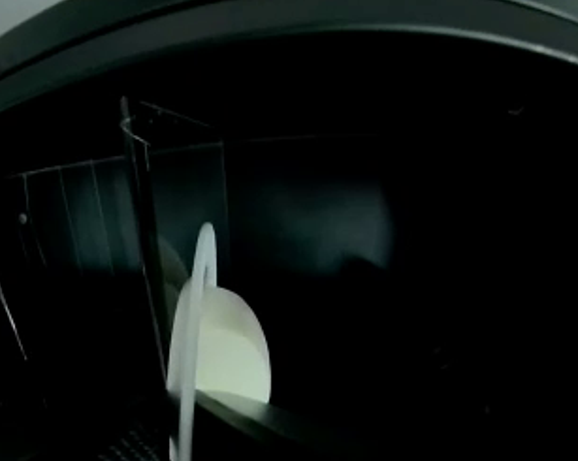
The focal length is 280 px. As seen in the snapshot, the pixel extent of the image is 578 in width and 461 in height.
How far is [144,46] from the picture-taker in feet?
0.223

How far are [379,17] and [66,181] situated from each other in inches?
18.05

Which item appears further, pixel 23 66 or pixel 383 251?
pixel 383 251

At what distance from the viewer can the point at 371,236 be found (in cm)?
40.8

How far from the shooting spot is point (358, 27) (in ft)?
0.241

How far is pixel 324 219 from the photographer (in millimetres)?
397

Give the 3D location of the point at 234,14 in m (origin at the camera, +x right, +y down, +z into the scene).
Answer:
(-0.010, -0.059, 0.068)

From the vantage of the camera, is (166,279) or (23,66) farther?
(166,279)

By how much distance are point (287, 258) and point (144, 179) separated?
12.24 inches

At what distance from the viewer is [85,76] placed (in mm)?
70

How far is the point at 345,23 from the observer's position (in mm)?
72

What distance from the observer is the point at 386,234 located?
406 mm

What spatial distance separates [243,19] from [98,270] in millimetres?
459

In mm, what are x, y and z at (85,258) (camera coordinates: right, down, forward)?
(-332, 46, 387)

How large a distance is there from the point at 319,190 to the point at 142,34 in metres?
0.327

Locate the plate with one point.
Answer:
(194,347)

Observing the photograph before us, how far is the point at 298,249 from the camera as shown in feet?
1.331
